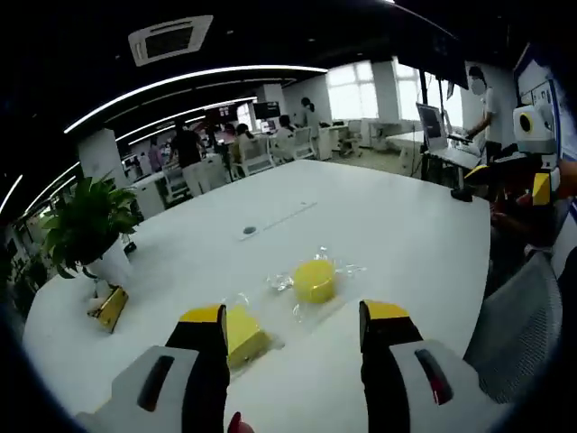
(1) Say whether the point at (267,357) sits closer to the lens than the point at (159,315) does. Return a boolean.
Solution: True
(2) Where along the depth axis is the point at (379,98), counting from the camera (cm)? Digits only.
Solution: 395
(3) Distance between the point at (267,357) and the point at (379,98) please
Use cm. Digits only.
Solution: 550
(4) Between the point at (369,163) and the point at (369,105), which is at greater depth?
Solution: point at (369,105)
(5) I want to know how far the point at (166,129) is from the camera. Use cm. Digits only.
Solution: 451
